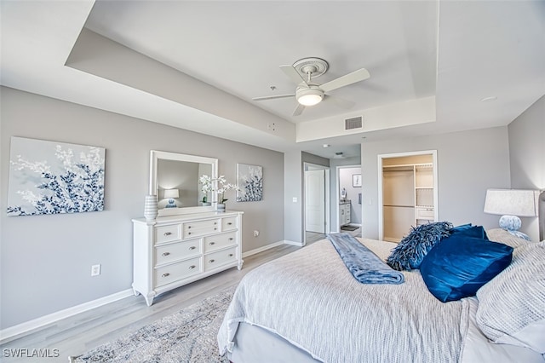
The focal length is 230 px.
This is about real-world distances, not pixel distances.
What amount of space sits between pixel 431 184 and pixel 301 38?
4.81 m

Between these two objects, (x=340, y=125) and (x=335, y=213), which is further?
(x=335, y=213)

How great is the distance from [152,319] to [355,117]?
390cm

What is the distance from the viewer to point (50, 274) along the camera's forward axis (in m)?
2.37

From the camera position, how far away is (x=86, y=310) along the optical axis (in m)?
2.57

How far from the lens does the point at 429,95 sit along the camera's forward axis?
3.19 meters

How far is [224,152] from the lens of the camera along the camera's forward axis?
426 centimetres

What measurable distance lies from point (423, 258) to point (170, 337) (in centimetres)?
224

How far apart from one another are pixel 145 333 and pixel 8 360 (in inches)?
38.4

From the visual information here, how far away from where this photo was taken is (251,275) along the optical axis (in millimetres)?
1748

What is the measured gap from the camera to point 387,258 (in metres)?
1.95

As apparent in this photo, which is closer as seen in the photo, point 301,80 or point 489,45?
point 489,45

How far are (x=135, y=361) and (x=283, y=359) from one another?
122cm

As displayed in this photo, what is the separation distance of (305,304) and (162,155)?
283cm

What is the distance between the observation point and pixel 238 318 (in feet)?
5.48

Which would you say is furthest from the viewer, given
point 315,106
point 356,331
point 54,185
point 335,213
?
point 335,213

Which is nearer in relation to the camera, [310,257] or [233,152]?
[310,257]

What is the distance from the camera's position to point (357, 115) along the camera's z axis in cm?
381

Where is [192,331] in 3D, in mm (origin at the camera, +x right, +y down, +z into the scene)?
(-754, 1415, 2184)

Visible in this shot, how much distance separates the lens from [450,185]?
380 centimetres

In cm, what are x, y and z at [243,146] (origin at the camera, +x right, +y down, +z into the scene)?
(-57, -71, 465)

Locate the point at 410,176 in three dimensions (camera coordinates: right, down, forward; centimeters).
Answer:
(322, -11, 541)

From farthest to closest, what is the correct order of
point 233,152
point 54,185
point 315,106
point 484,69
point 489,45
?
point 233,152 > point 315,106 > point 54,185 > point 484,69 > point 489,45
